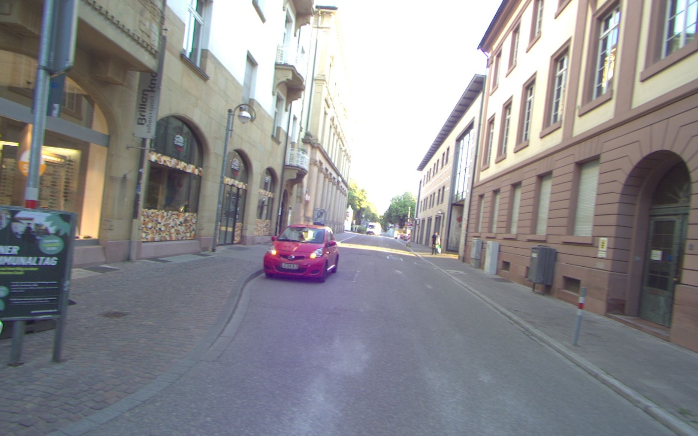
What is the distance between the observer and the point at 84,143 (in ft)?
26.3

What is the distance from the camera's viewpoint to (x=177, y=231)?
1078 centimetres

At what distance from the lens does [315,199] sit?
33.2 meters

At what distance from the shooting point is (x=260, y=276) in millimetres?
9804

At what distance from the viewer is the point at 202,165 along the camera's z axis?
466 inches

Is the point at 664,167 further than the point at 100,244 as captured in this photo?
Yes

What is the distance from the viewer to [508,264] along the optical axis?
52.9 feet

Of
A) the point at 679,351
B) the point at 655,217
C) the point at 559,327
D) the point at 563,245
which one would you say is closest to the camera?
the point at 679,351

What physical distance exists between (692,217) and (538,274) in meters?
5.17

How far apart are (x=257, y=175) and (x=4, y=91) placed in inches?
356

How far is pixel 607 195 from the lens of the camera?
947cm

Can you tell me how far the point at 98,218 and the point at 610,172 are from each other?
39.8 feet

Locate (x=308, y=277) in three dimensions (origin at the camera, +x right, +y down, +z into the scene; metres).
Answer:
(-1.01, 1.43, 9.19)

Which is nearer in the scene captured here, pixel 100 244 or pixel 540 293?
pixel 100 244

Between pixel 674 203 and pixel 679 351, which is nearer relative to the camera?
pixel 679 351

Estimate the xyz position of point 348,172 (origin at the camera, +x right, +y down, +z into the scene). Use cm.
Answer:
(-6, -705, 6041)

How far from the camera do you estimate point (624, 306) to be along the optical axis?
884cm

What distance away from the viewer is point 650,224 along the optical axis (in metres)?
8.80

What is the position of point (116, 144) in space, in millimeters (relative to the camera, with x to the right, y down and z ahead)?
(-4860, -1468, 7784)

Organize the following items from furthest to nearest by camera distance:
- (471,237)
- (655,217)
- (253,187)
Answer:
(471,237)
(253,187)
(655,217)

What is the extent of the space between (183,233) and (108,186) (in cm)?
349

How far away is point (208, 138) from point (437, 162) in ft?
112

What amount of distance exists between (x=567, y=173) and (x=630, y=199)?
9.51 feet
